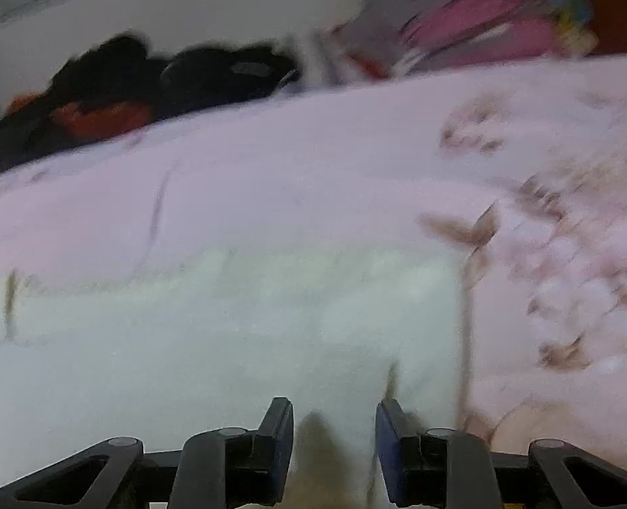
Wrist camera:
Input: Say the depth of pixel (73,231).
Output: ~342 mm.
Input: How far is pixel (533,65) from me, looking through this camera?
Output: ~447 mm.
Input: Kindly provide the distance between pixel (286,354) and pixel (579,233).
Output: ~180 mm.
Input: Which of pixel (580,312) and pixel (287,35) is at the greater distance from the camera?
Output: Pixel (287,35).
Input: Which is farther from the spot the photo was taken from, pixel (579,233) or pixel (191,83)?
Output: Pixel (191,83).
